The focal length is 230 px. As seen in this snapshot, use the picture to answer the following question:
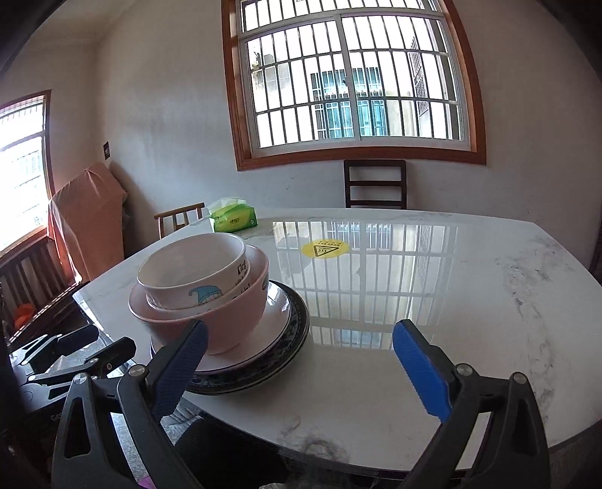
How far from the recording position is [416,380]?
81 mm

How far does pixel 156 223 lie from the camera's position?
188.8cm

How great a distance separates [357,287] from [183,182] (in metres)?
1.73

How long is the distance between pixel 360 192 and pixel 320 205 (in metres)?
0.25

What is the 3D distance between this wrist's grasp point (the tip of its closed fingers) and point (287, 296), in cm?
14.4

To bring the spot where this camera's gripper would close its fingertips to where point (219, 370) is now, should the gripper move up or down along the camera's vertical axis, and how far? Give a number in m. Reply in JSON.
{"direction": "down", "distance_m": 0.064}

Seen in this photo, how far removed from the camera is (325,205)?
4.398 feet

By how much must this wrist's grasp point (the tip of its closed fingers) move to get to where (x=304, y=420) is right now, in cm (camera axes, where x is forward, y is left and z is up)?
(3.4, -0.3, -10.5)

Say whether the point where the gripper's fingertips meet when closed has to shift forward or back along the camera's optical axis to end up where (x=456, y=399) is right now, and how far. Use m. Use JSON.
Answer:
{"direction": "back", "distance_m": 0.076}

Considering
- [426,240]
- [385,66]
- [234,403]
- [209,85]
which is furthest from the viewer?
[209,85]

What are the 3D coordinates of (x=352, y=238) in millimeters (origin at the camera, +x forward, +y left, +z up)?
(514, -118, 39)

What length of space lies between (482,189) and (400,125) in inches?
24.64

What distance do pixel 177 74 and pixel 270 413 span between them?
6.849ft

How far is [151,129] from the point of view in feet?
4.87

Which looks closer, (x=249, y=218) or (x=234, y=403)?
(x=234, y=403)

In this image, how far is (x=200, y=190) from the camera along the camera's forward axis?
1577 millimetres

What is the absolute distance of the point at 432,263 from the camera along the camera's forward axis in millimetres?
372

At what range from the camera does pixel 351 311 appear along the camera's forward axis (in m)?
0.29

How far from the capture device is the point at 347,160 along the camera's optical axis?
1173 mm

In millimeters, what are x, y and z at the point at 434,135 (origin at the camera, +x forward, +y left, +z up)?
(1119, -829, 740)

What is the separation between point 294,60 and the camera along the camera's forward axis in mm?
1160

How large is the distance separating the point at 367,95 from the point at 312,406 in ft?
5.03

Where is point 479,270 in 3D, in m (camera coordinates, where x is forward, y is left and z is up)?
(0.324, -0.321, -0.026)

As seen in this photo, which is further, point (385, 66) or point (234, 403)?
point (385, 66)

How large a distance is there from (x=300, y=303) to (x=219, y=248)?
0.373 ft

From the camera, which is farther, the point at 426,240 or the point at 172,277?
the point at 426,240

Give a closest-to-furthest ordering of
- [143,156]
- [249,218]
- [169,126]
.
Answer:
1. [249,218]
2. [169,126]
3. [143,156]
